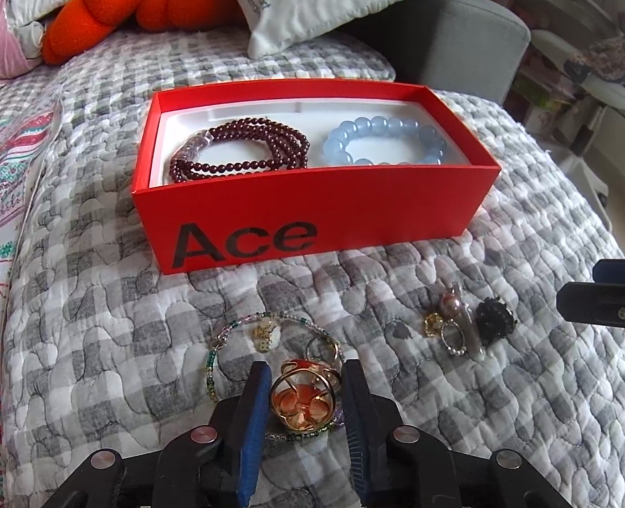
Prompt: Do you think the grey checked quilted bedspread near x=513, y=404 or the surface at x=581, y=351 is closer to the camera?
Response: The grey checked quilted bedspread near x=513, y=404 is nearer.

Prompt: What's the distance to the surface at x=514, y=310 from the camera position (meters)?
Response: It's about 0.171 m away.

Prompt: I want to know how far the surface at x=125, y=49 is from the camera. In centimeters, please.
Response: Its depth is about 43.0 cm.

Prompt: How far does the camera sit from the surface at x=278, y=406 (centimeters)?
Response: Its depth is about 11.5 cm.

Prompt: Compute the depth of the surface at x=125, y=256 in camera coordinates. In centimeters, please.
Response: Its depth is about 16.6 cm.

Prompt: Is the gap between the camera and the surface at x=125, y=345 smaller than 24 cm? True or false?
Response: true

